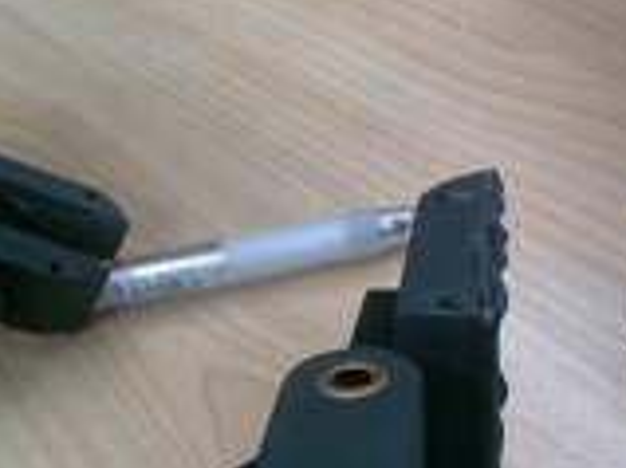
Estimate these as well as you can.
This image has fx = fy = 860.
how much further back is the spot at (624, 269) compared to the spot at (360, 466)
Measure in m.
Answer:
0.123
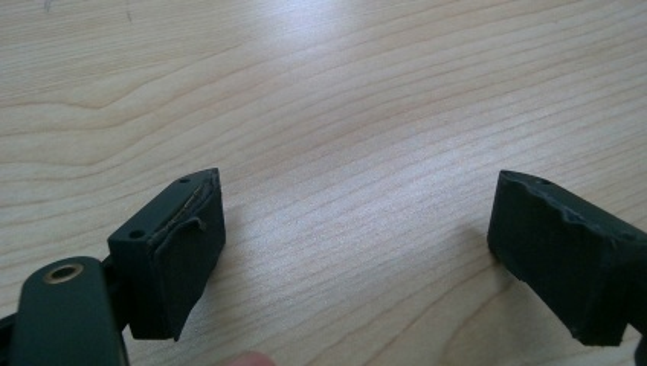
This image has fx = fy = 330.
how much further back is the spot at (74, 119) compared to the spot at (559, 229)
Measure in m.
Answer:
0.057
